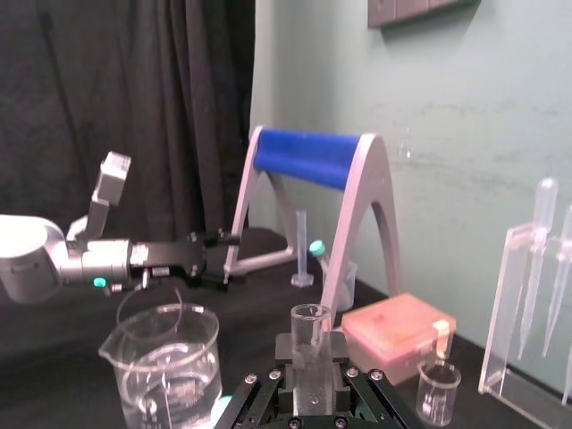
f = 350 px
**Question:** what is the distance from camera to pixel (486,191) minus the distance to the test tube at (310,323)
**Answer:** About 53.7 cm

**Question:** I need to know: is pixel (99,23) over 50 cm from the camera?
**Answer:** Yes

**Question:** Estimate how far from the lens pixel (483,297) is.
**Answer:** About 73.1 cm

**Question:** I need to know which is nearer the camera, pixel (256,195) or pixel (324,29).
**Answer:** Pixel (324,29)

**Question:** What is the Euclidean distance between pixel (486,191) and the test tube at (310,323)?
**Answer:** About 66.4 cm

